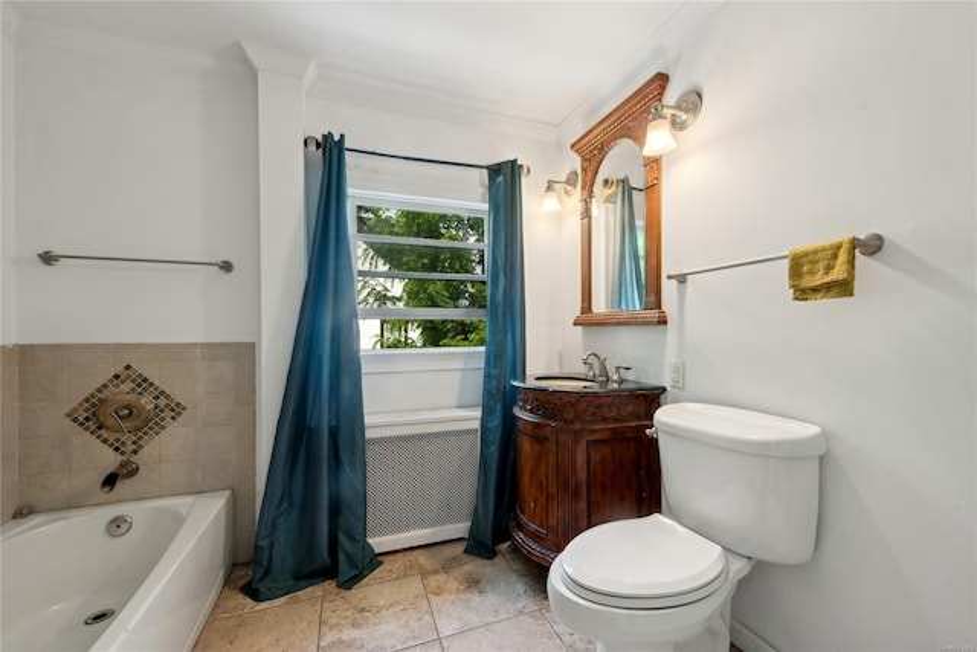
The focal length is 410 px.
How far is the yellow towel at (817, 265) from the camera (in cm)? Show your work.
Edge pixels: (787, 268), (855, 268)
Physical span ≈ 18.0 cm
Span in pixels = 855 - 787 = 68 px
Distance = focal length × physical span / span in pixels = 410 × 18.0 / 68 = 108.5 cm
